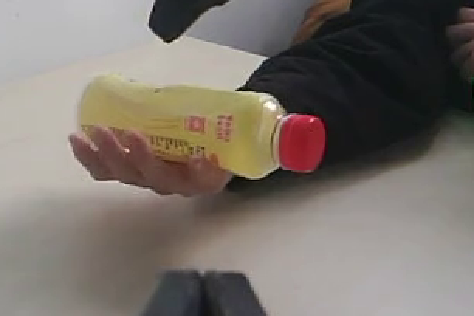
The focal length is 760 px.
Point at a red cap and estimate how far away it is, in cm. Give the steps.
Position in the image: (302, 130)
Edges: (302, 115), (302, 172)
Apparent size = 172 - 115 = 57 px
Real size: about 3.7 cm
Distance = focal length * real size / apparent size = 760 * 3.7 / 57 = 49.3 cm
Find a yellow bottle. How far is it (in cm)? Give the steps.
Position in the image: (243, 130)
Edges: (198, 156), (206, 88)
Apparent size = sqrt((206 - 198)^2 + (156 - 88)^2) = 68 px
Real size: about 4.7 cm
Distance = focal length * real size / apparent size = 760 * 4.7 / 68 = 52.5 cm
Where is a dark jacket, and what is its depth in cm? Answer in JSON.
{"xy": [375, 73], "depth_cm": 77.8}
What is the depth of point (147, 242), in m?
0.59
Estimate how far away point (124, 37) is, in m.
1.06
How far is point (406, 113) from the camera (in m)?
0.79
